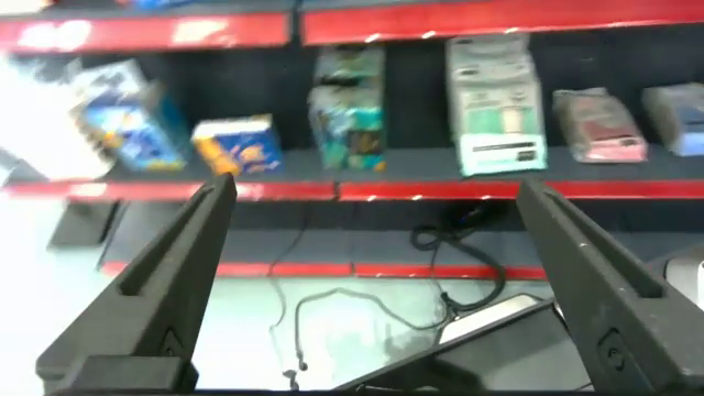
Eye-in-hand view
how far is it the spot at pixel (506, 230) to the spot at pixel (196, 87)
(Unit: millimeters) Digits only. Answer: 942
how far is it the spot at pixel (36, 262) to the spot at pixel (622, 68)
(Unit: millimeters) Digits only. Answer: 1829
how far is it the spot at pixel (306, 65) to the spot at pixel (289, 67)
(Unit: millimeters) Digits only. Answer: 39
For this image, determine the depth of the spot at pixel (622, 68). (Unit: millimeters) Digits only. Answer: 829
